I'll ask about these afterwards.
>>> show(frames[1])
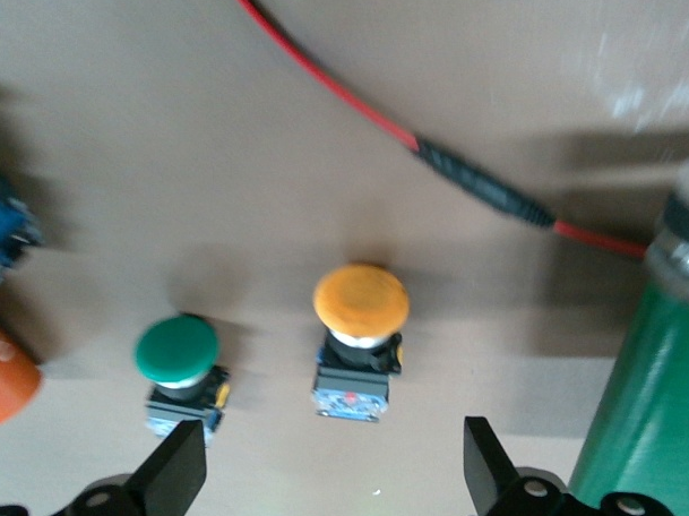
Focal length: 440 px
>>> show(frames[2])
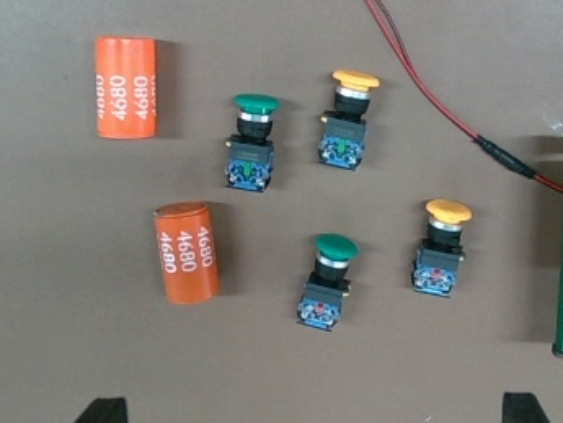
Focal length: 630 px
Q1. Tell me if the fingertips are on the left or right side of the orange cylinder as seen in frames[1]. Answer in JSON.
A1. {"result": "right"}

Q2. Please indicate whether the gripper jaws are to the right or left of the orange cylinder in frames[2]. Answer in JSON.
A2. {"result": "right"}

